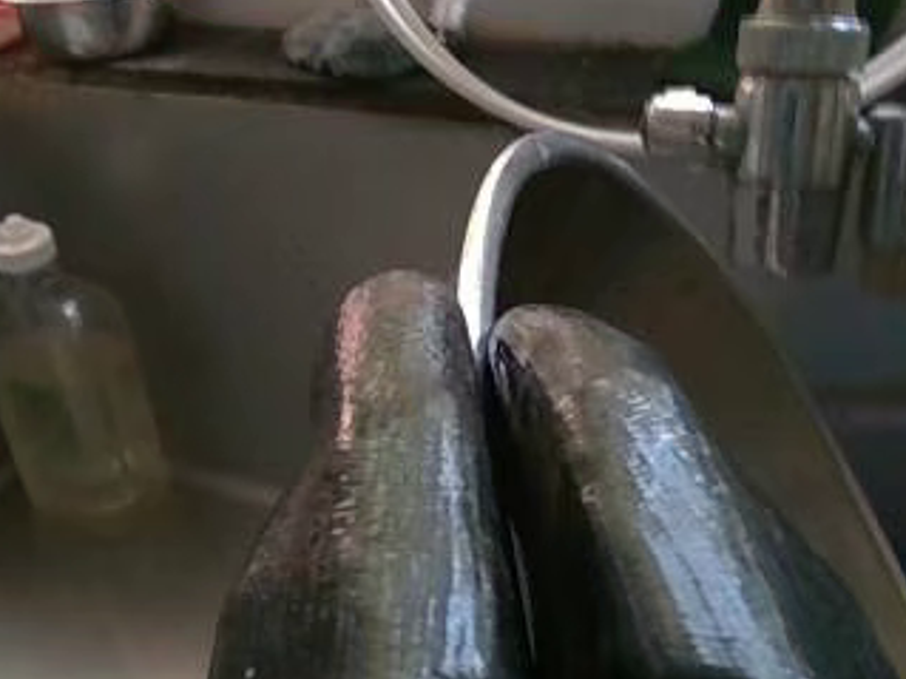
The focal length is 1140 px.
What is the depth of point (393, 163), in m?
0.458
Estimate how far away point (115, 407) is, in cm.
54.1
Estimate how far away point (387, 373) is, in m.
0.078
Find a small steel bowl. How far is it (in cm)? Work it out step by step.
Location: (86, 9)
Opposite edges: (21, 19), (168, 1)
Apparent span = sqrt((168 - 21)**2 + (19 - 1)**2) = 148 px
Real span ~ 6.8 cm
Depth = focal length * real span / apparent span = 1140 * 6.8 / 148 = 52.4 cm
